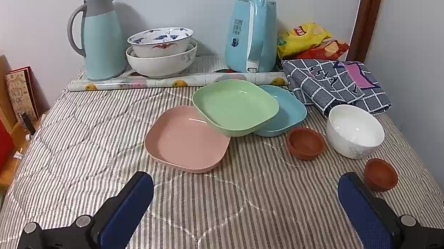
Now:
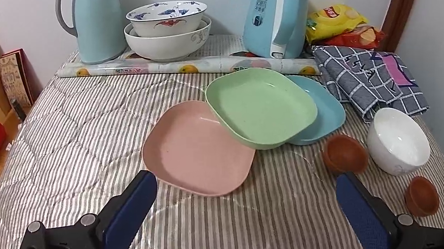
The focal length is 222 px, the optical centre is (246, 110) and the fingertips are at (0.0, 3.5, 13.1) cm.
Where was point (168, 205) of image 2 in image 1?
[164, 181]
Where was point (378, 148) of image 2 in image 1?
[335, 136]
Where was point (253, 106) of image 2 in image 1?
[229, 107]
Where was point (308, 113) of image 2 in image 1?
[271, 110]
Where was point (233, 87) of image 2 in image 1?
[213, 94]
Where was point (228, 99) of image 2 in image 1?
[209, 102]
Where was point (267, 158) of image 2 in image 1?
[241, 145]
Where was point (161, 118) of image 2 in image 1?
[158, 120]
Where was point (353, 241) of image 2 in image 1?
[314, 209]
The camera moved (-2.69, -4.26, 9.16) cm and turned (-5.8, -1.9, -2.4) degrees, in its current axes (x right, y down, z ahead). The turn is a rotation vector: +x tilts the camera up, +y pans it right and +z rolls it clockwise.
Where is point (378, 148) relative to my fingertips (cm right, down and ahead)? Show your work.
Same point in image 1: (335, 136)
Lens distortion: too large to triangulate
Estimated depth ≈ 28.2 cm
Right of the camera ≈ 19.4 cm
Down from the camera ≈ 5.5 cm
From the fingertips = (right, down, depth) - fingertips = (19.4, 5.5, 28.2) - (0.0, 3.5, 13.1) = (19.4, 2.0, 15.1) cm
Between the fingers? no
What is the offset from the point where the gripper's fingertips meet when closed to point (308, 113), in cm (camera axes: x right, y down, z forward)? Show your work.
Same point in image 1: (271, 110)
Lens distortion: small
Without the rotation = (271, 110) rotated by (5.8, 1.9, 2.4) degrees = (279, 89)
Shift in x = 279 - 308 = -29 px
Pixels from centre = 279 - 246 = 33 px
Depth = (focal length · move right - pixels from centre · move ahead) / shift = (222 · (-2.69) - 33 · 9.16) / (-29) = (-597.18 - 302.28) / (-29) = -899.46 / (-29) = 31.0 cm
Right of the camera ≈ 8.9 cm
Down from the camera ≈ 0.5 cm
From the fingertips = (right, down, depth) - fingertips = (8.9, 0.5, 31.0) - (0.0, 3.5, 13.1) = (8.9, -3.0, 17.9) cm
Between the fingers? no
